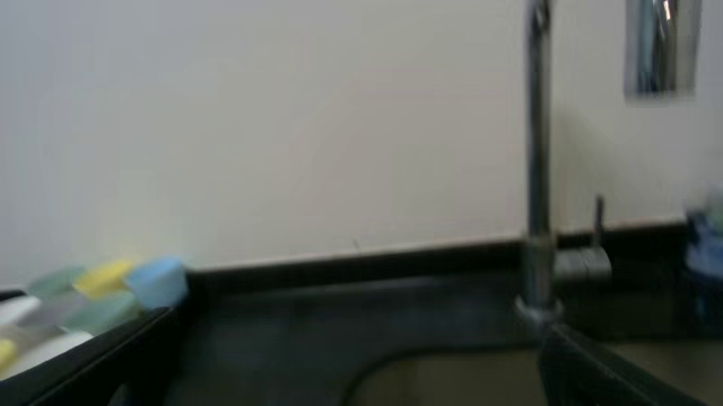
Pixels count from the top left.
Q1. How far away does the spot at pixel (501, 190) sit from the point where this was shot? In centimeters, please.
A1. 48.4 cm

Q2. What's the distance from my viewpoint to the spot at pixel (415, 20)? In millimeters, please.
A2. 427 mm

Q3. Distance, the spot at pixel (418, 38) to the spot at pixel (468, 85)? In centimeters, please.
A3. 8.1 cm

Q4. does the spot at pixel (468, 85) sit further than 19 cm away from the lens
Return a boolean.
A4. true

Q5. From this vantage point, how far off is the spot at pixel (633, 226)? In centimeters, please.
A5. 46.4 cm

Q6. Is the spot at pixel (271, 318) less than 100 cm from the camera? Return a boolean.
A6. true

